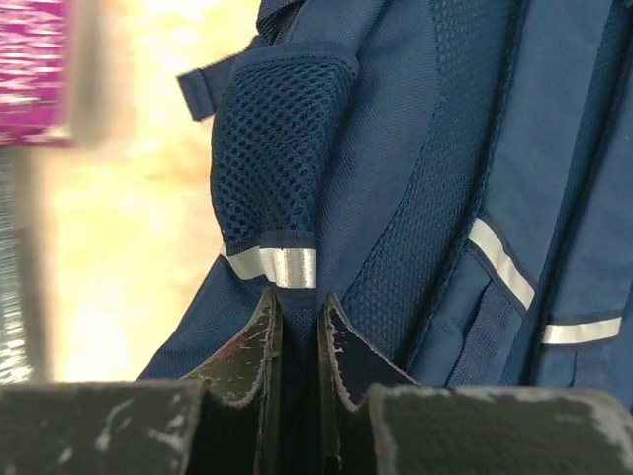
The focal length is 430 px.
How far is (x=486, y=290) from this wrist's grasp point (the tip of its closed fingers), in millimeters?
93

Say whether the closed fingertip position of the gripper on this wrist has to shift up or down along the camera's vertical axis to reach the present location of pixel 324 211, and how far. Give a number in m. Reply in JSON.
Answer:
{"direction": "up", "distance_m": 0.030}

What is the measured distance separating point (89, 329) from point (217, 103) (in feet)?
0.490

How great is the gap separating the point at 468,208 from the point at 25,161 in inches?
8.98

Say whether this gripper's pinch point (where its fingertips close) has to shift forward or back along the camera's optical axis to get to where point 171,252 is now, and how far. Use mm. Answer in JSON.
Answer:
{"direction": "forward", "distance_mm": 102}

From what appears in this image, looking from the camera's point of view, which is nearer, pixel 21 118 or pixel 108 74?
pixel 21 118

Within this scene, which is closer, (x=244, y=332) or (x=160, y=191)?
(x=244, y=332)

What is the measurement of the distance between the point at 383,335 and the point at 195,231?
14.2 cm

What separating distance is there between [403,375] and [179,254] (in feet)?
0.659

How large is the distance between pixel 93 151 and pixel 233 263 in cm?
15.4

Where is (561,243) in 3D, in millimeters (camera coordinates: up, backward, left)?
(-4, -246, -142)

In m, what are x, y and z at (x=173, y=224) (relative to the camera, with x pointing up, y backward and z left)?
(0.008, -0.252, 0.084)

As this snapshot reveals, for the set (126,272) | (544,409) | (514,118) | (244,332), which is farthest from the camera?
(126,272)

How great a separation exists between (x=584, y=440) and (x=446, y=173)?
17.1 cm

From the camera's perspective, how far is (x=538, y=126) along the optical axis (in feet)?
0.744

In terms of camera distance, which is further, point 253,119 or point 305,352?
point 253,119

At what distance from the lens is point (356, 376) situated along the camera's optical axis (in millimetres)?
78

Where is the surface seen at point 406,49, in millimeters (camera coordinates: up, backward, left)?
(82, -187, -39)

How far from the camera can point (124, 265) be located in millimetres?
243

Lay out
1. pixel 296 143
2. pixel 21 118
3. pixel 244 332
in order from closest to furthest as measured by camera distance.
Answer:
pixel 244 332 → pixel 296 143 → pixel 21 118

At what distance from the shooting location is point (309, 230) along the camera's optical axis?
13.0cm

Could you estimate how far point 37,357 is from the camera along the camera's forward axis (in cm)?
21.5

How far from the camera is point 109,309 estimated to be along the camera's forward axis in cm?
23.9

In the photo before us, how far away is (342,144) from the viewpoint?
0.158 metres

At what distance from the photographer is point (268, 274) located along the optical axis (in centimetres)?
12.8

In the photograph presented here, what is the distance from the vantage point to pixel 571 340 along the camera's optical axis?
0.783ft

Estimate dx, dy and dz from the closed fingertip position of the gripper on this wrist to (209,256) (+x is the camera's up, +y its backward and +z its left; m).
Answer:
(0.010, -0.108, 0.060)
